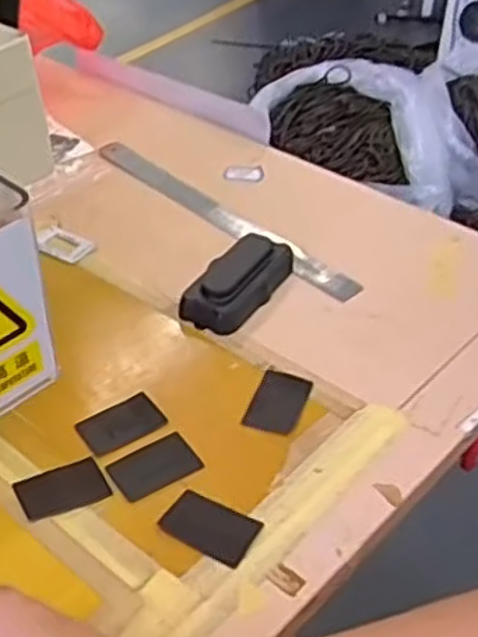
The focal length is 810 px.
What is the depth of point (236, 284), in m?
0.621
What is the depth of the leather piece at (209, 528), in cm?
48.4
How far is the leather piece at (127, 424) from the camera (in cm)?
54.7
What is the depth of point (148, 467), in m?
0.519
